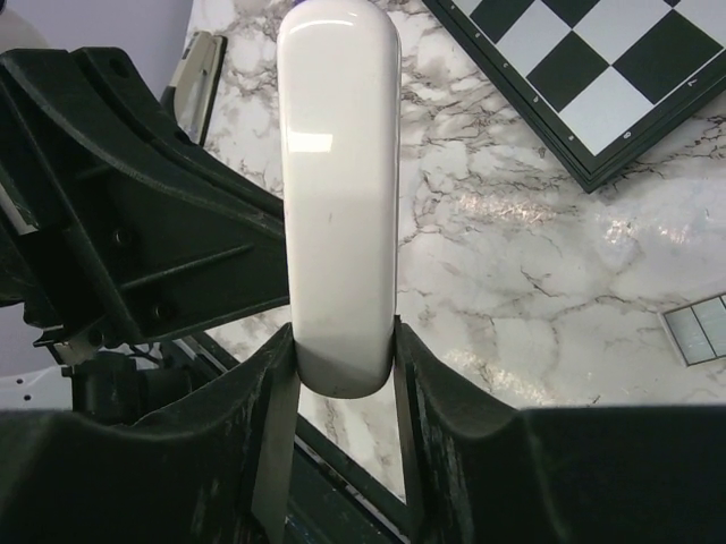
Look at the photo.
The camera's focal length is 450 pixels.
To center on the marble, the arm must translate right.
Along where the gripper points, the separation between its tips and the marble is 0.097 m.
